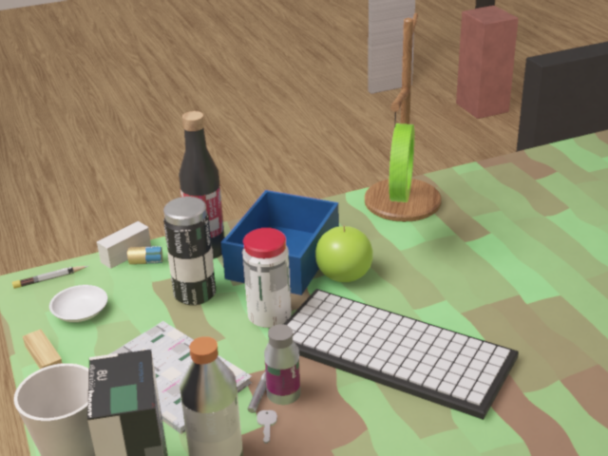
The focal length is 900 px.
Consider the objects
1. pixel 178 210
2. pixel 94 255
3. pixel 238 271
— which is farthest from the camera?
pixel 94 255

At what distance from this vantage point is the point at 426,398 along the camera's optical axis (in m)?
1.103

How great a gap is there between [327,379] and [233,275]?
25.9 cm

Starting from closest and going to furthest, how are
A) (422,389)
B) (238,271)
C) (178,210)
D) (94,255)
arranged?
(422,389), (178,210), (238,271), (94,255)

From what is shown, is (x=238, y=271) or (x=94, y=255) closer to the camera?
(x=238, y=271)

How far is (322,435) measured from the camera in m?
1.063

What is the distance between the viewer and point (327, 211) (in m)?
1.401

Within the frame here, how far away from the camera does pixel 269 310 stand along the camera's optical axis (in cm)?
121.4

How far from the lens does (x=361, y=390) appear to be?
112.5 cm

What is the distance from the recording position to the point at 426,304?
4.172 ft

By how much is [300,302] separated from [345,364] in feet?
0.533

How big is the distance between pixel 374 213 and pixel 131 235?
15.56 inches

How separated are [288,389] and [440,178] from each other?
2.028ft

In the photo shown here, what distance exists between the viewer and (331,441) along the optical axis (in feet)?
3.459

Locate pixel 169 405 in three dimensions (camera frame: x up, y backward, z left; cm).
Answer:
(-21.7, -109.8, 16.5)

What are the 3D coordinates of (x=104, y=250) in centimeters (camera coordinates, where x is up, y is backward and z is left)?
(-3.4, -135.8, 30.1)

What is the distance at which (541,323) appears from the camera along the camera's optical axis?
1.228m

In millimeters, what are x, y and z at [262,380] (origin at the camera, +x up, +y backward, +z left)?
(-193, -1131, 52)

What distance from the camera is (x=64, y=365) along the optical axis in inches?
40.88

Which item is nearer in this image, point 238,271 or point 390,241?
point 238,271

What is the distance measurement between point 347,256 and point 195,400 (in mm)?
395

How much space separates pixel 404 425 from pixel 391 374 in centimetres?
7.5
